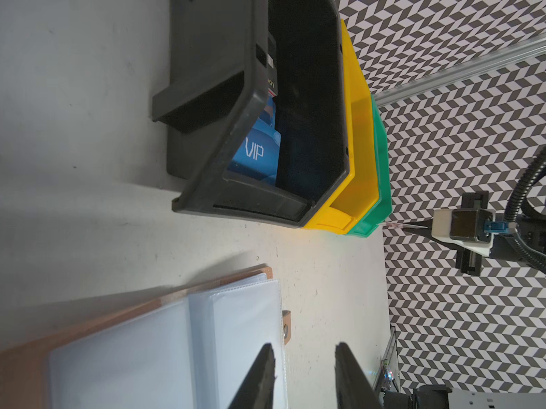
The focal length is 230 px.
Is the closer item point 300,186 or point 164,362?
point 164,362

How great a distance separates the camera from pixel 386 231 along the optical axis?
0.77 metres

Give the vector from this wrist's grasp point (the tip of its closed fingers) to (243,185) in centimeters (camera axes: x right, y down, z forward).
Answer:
(-2.4, -6.5, 4.1)

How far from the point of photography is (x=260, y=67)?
4.03 inches

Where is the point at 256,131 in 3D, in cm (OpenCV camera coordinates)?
(-1.2, -5.4, 18.9)

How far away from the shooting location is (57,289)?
0.10 m

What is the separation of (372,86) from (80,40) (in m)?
0.79

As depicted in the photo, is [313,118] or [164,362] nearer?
[164,362]

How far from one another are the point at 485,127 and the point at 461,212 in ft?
2.10

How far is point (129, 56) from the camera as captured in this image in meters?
0.14

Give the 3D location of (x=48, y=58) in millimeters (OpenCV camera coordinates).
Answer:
(-93, -57, 108)

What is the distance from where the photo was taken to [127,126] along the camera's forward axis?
0.13 m

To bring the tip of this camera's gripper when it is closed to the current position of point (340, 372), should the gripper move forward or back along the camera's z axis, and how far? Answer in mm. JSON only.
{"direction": "back", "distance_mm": 21}

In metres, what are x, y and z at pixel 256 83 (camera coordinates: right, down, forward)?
(-0.006, -0.047, 0.099)

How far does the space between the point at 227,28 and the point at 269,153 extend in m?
0.09

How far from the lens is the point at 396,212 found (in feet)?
2.51

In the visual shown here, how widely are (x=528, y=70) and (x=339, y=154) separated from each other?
817mm

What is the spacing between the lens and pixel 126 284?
12.0cm

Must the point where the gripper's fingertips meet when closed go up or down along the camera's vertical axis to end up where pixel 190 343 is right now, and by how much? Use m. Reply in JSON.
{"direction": "down", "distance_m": 0.024}

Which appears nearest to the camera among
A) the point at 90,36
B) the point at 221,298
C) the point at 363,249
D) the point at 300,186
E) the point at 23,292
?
the point at 23,292

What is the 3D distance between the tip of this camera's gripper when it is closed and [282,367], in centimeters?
14.9

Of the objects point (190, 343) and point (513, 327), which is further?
point (513, 327)

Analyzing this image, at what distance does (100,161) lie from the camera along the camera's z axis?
117mm

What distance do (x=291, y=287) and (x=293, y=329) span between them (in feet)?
0.14

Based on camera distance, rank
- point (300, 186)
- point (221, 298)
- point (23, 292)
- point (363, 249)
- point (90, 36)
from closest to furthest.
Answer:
point (23, 292)
point (90, 36)
point (221, 298)
point (300, 186)
point (363, 249)

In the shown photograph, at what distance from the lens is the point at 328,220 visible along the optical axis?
9.94 inches

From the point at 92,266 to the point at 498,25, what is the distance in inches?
34.25
